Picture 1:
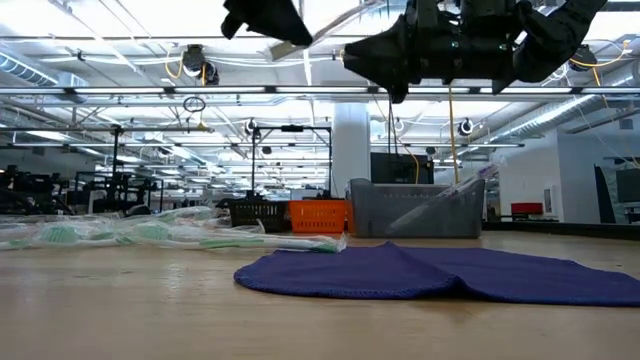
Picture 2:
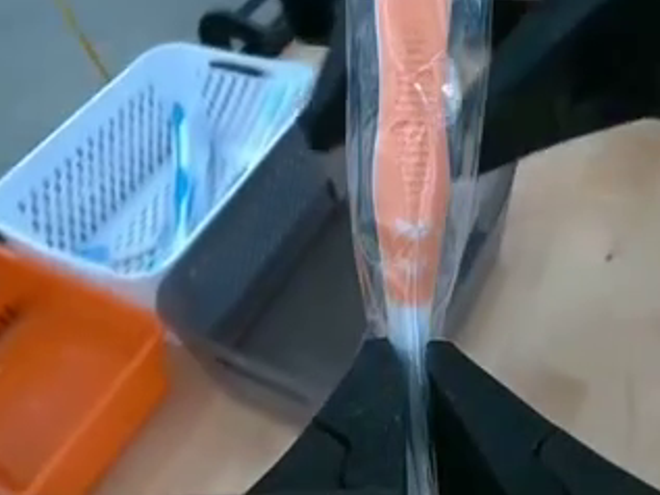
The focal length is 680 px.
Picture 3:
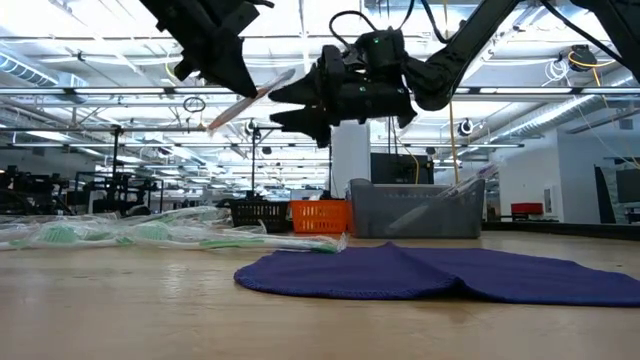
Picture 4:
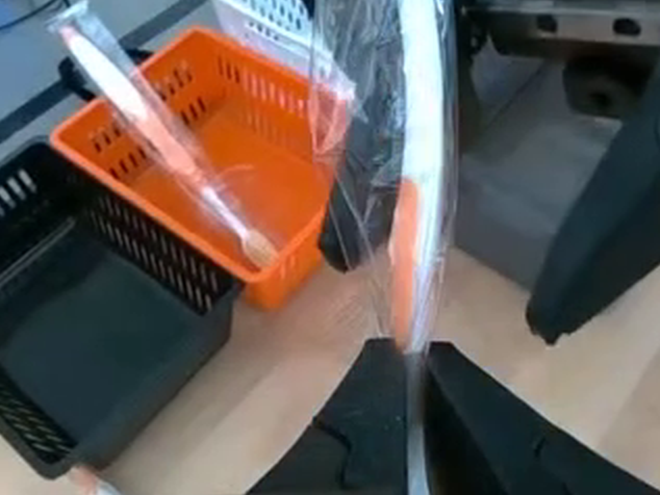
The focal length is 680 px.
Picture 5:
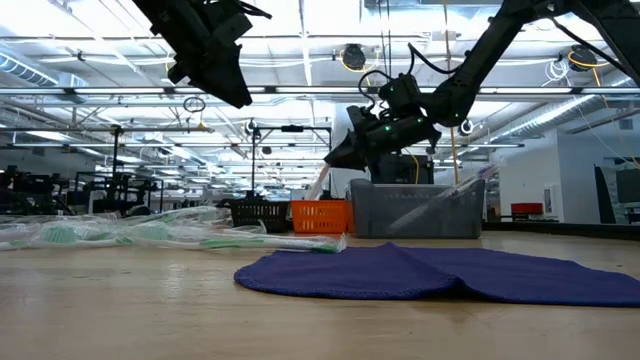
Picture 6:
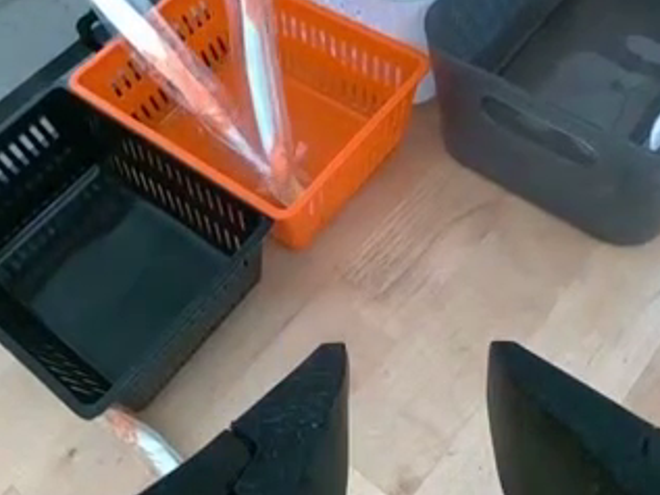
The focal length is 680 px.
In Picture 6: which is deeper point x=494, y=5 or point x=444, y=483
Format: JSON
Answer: {"result": "point x=494, y=5"}
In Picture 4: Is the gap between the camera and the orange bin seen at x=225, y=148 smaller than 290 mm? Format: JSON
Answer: {"result": false}
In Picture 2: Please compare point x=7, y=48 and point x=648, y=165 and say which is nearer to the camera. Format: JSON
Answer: {"result": "point x=648, y=165"}
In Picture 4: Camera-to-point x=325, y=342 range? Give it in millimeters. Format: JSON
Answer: {"result_mm": 336}
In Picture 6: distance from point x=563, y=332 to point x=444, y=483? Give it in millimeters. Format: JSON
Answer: {"result_mm": 87}
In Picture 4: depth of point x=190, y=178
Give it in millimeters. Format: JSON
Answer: {"result_mm": 370}
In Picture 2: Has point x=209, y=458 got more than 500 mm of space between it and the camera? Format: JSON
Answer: {"result": false}
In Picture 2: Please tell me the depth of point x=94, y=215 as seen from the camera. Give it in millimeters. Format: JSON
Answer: {"result_mm": 478}
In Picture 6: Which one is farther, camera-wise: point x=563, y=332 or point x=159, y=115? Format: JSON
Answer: {"result": "point x=159, y=115"}
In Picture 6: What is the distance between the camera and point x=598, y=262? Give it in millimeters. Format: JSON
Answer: {"result_mm": 316}
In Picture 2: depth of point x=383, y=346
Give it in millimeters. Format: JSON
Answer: {"result_mm": 100}
